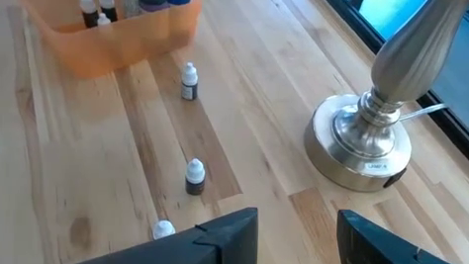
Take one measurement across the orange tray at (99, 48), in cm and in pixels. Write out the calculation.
Real span ≈ 17.8 cm
Edges: (41, 33), (194, 33)
Span in pixels = 194 − 41 = 153 px
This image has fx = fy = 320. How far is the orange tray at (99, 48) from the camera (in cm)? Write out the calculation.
Depth = focal length × real span ÷ span in pixels = 320 × 17.8 ÷ 153 = 37.2 cm
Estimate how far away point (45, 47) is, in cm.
39.3
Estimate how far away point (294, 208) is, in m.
0.34
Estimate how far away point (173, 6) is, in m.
0.39
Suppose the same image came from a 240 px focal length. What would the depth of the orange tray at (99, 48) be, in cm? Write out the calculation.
Depth = focal length × real span ÷ span in pixels = 240 × 17.8 ÷ 153 = 27.9 cm
